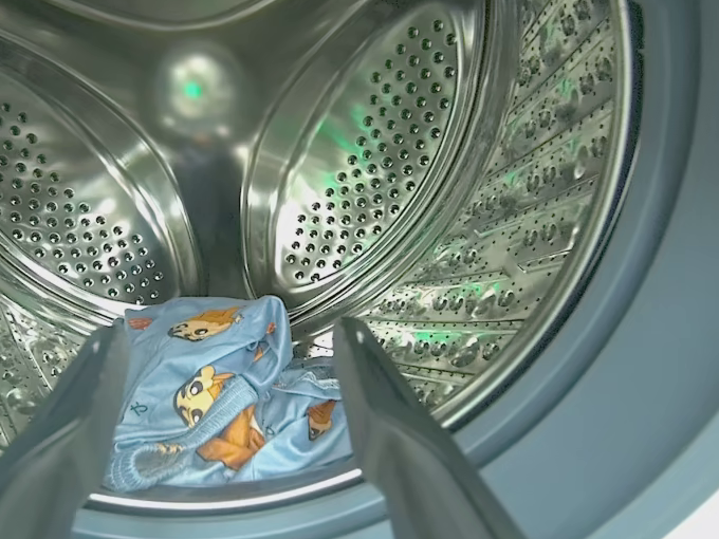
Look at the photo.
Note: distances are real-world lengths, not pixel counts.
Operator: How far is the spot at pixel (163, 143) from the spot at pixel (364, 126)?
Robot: about 163mm
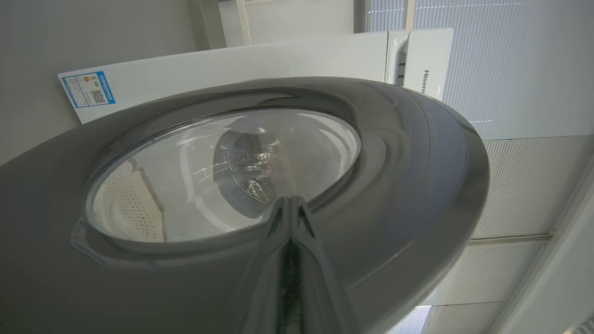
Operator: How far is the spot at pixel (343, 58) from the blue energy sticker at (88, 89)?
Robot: about 545mm
